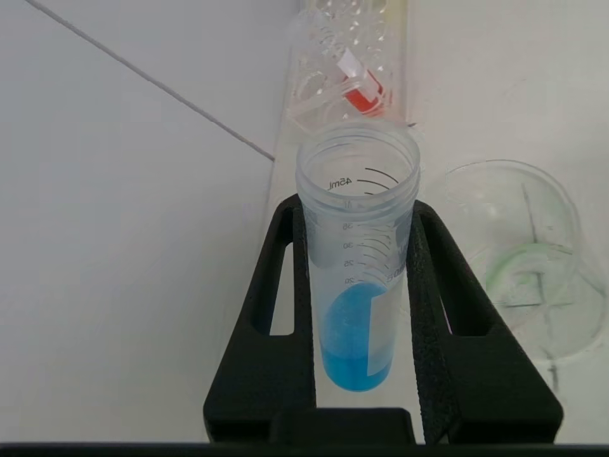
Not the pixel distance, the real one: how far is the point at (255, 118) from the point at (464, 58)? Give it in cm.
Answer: 24.0 centimetres
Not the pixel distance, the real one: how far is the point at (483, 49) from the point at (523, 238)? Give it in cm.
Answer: 18.6 centimetres
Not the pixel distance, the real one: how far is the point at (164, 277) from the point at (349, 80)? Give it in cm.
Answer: 22.8 centimetres
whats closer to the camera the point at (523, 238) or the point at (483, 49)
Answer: the point at (523, 238)
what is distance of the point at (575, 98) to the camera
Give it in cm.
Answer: 28.7 centimetres
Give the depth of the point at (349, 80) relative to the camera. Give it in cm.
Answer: 32.4 centimetres
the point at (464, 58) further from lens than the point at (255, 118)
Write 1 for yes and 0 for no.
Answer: 0
